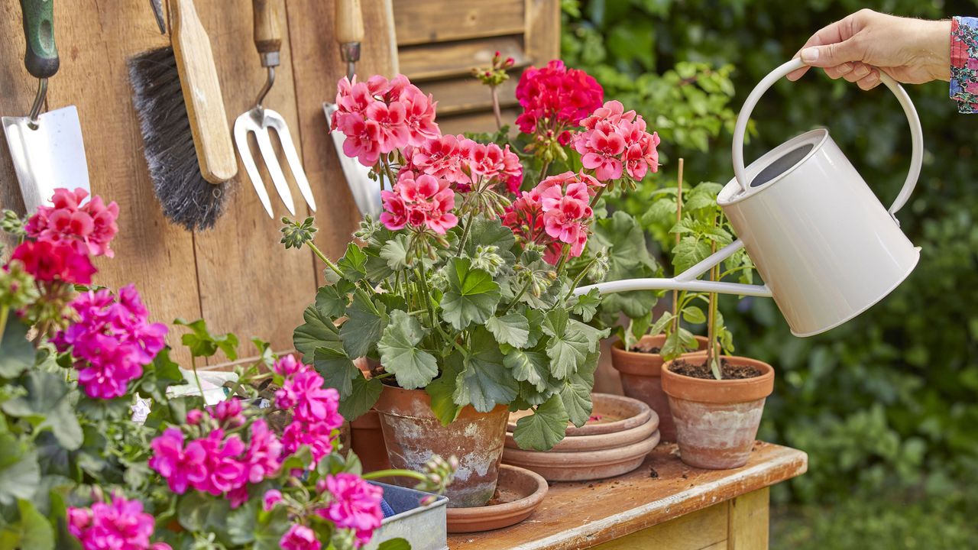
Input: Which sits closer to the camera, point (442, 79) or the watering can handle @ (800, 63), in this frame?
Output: The watering can handle @ (800, 63)
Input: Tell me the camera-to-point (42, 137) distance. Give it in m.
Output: Approx. 1.67 metres
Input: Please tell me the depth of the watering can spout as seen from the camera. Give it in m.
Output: Approx. 1.63 metres
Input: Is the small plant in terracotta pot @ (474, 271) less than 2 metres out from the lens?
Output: Yes
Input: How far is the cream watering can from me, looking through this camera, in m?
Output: Approx. 1.55 metres
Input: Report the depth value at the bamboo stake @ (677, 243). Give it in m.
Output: Approx. 1.82 metres
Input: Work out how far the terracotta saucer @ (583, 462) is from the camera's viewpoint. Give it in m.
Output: Approx. 1.68 metres
